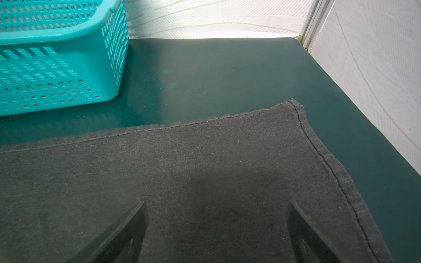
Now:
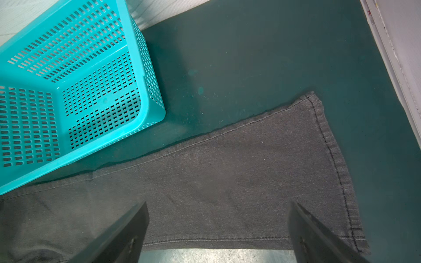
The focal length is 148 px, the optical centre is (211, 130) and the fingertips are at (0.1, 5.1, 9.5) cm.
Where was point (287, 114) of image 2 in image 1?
[268, 114]
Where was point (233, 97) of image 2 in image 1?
[207, 95]
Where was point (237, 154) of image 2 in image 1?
[202, 148]
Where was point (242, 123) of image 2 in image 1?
[214, 117]
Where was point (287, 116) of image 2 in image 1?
[268, 116]
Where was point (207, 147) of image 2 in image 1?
[159, 135]
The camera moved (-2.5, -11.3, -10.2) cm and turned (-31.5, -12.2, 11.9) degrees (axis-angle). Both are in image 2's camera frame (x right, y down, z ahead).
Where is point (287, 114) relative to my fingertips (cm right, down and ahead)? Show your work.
In image 1: (268, 114)
Lens distortion: small
With the camera's turn undone = (268, 114) rotated by (31.5, 12.2, -11.9) degrees = (317, -18)
Parallax in y = -18 - 114 = -132 px
Pixels from centre = -18 - 130 = -148 px
Depth = (focal length * move down - pixels from centre * move ahead) / parallax = (148 * (-11.3) - (-148) * (-10.2)) / (-132) = (-1672.4 - 1509.6) / (-132) = -3182 / (-132) = 24.1 cm
Right of the camera ~ 12.4 cm
Down from the camera ~ -2.4 cm
From the fingertips = (right, down, depth) - fingertips = (12.4, -2.4, 24.1) - (0.1, 5.1, 9.5) = (12.3, -7.5, 14.6) cm
Would closing now pinch that exact spot? no
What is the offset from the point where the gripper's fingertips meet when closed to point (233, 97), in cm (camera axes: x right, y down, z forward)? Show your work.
In image 1: (207, 95)
Lens distortion: small
With the camera's turn undone = (207, 95) rotated by (31.5, 12.2, -11.9) degrees = (223, -19)
Parallax in y = -19 - 97 = -116 px
Pixels from centre = -19 - 130 = -149 px
Depth = (focal length * move down - pixels from centre * move ahead) / parallax = (148 * (-11.3) - (-149) * (-10.2)) / (-116) = (-1672.4 - 1519.8) / (-116) = -3192.2 / (-116) = 27.5 cm
Right of the camera ~ 4.1 cm
Down from the camera ~ -5.6 cm
From the fingertips = (right, down, depth) - fingertips = (4.1, -5.6, 27.5) - (0.1, 5.1, 9.5) = (4.0, -10.7, 18.0) cm
Would closing now pinch that exact spot? no
